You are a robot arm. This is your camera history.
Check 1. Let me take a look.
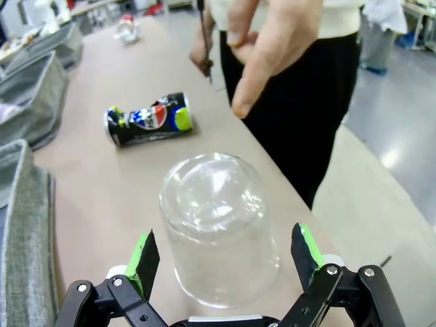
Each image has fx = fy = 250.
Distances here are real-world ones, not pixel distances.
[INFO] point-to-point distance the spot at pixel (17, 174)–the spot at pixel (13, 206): 2 inches
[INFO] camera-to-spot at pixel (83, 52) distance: 26 inches
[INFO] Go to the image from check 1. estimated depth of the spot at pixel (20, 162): 9 inches
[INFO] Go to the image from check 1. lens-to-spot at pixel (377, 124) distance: 61 inches
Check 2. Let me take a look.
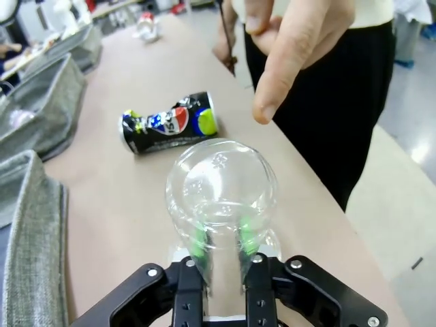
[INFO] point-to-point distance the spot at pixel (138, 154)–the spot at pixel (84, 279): 6 inches
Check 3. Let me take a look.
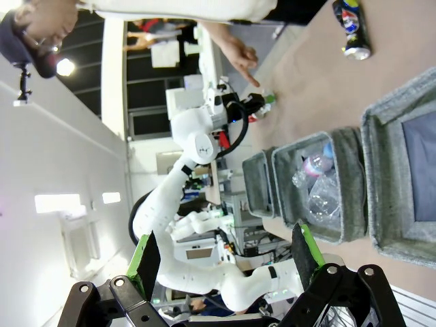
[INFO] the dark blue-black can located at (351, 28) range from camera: 13 inches
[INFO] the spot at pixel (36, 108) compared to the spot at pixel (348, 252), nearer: the spot at pixel (348, 252)
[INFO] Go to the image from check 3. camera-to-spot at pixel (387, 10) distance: 11 inches
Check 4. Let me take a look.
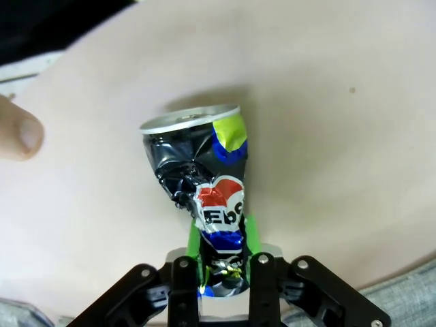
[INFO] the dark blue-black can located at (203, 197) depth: 4 inches
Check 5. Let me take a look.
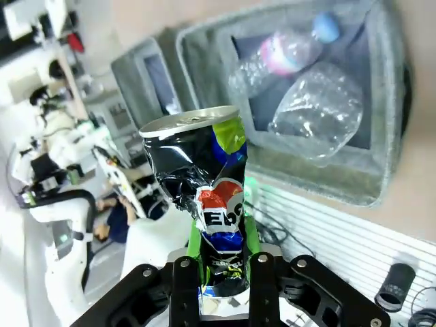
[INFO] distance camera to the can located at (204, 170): 4 inches
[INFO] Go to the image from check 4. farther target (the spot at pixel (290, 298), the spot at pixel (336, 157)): the spot at pixel (336, 157)
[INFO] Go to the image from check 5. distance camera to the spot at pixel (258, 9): 8 inches
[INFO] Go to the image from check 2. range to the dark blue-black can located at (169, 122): 10 inches
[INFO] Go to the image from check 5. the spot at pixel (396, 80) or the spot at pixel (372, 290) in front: the spot at pixel (396, 80)
